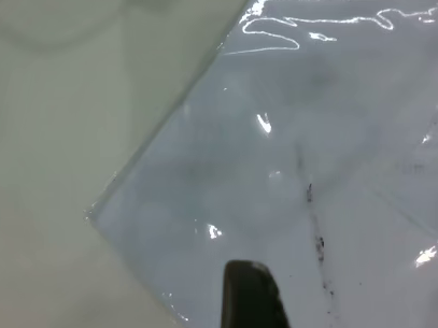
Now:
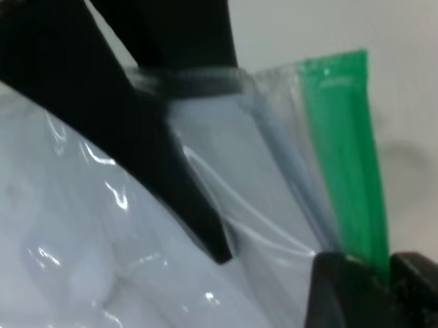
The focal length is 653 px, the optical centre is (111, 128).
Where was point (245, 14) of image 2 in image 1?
out of view
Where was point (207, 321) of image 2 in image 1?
[262, 88]
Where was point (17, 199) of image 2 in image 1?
[99, 61]
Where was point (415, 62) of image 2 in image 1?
out of view
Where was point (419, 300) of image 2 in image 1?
on the gripper
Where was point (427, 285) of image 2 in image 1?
on the gripper
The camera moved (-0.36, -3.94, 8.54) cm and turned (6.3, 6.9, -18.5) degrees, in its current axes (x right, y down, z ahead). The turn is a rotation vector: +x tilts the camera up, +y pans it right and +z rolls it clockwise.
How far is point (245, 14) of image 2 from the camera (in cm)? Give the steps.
In image 1: out of view, so can't triangulate
Estimated depth ≈ 32.5 cm
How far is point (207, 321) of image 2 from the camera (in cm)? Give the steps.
In image 1: (262, 88)
Lens distortion: small
Without the rotation = (262, 88) rotated by (-6.3, -6.9, 18.5) degrees = (176, 195)
Parallax in y = 195 - 321 = -126 px
Pixels from centre = 195 - 128 = 67 px
Depth = (focal length × move down - pixels from centre × move ahead) / parallax = (653 × (-3.94) - 67 × 8.54) / (-126) = (-2572.82 - 572.18) / (-126) = -3145 / (-126) = 25.0 cm
